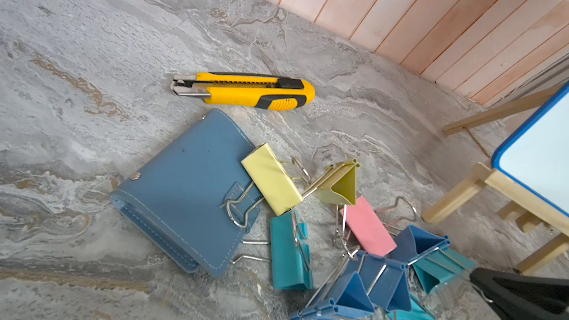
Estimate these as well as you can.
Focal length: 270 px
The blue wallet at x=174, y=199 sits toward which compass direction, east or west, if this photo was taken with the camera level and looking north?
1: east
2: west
2
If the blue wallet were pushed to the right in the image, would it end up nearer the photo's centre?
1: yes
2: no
1
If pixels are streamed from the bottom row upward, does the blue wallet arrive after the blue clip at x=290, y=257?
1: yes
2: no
1
